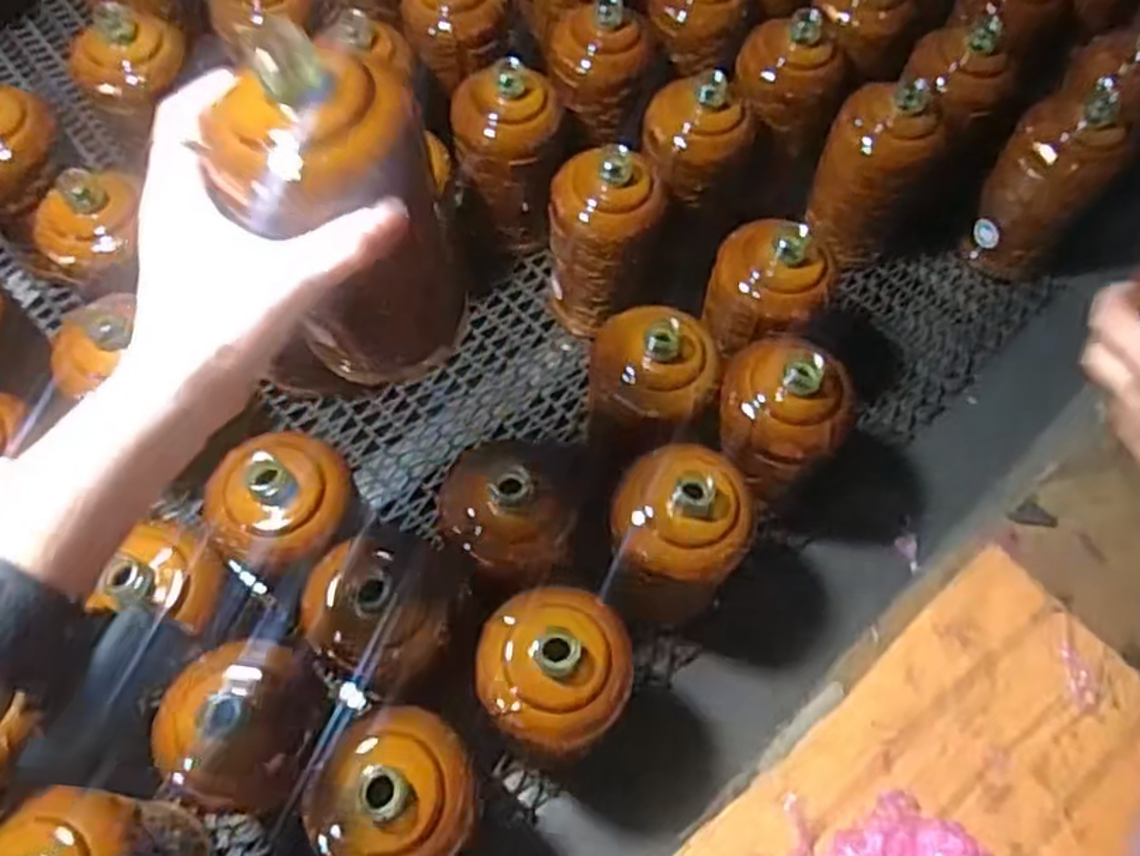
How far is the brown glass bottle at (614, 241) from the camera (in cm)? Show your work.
Opposite edges: (591, 148), (590, 336)
Real size: about 16.0 cm
Size in pixels = sqrt((591 - 590)^2 + (336 - 148)^2) = 188 px
Focal length: about 850 px
Distance from the camera = focal length * real size / size in pixels = 850 * 16.0 / 188 = 72.3 cm
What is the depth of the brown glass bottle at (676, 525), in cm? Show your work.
Opposite edges: (674, 443), (674, 627)
Real size: about 13.0 cm
Size in pixels = 627 - 443 = 184 px
Distance from the camera = focal length * real size / size in pixels = 850 * 13.0 / 184 = 60.1 cm
